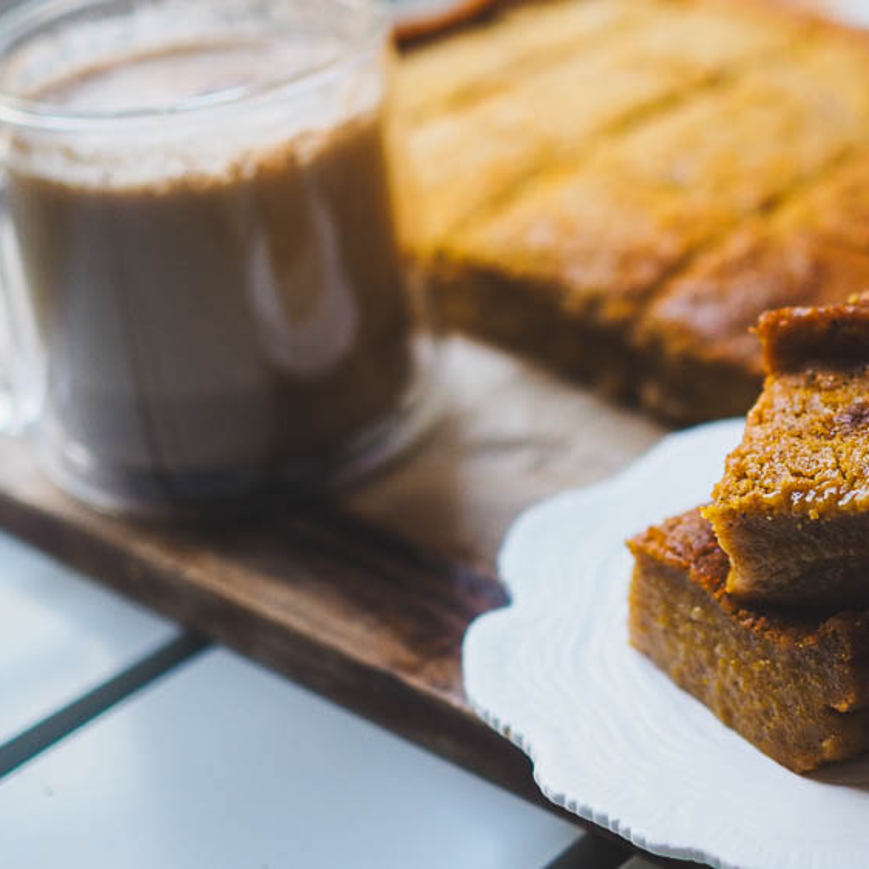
The creamy beverage @ (210, 272) and the point at (729, 50): distance, in cm?
=> 21.2
The point at (278, 267) and the point at (699, 292): distance, in cm?
=> 9.9
depth from camera for the creamy beverage @ (210, 272)
In cm, please.
=> 44.5
Depth estimate for the point at (278, 267), please. In cm, please.
=> 45.2
